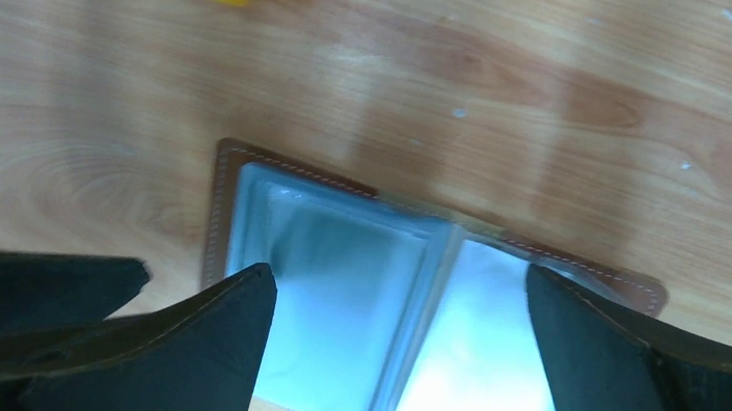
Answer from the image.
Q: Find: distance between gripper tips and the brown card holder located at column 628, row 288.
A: My estimate: 8.0 cm.
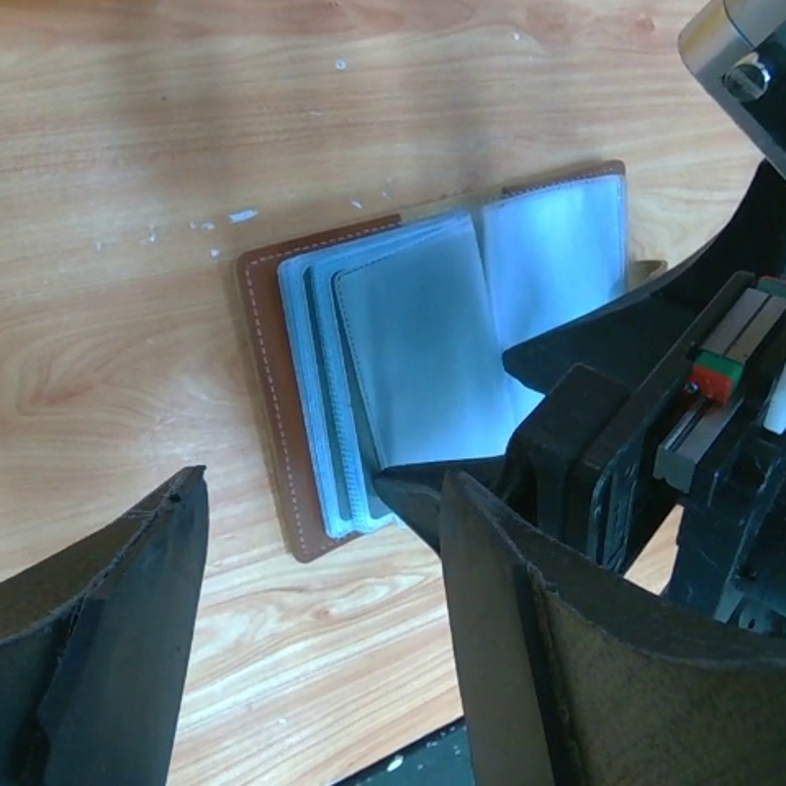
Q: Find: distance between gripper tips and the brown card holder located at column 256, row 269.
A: My estimate: 7.8 cm.
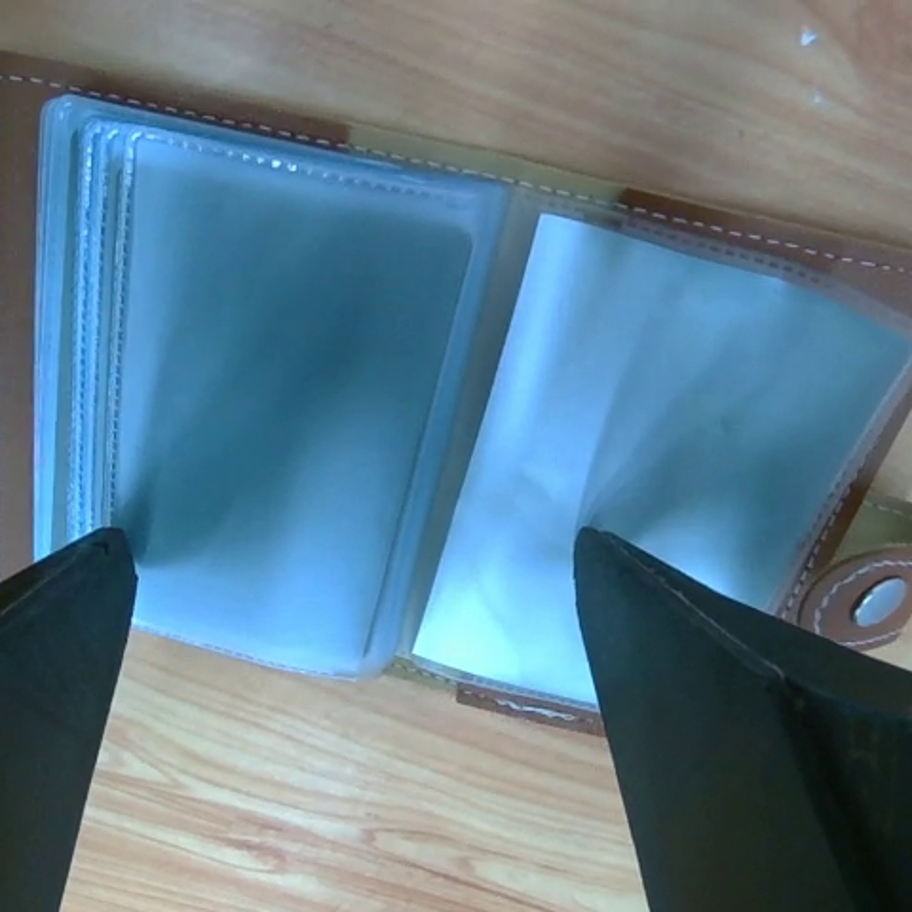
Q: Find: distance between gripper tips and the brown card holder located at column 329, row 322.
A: My estimate: 4.2 cm.
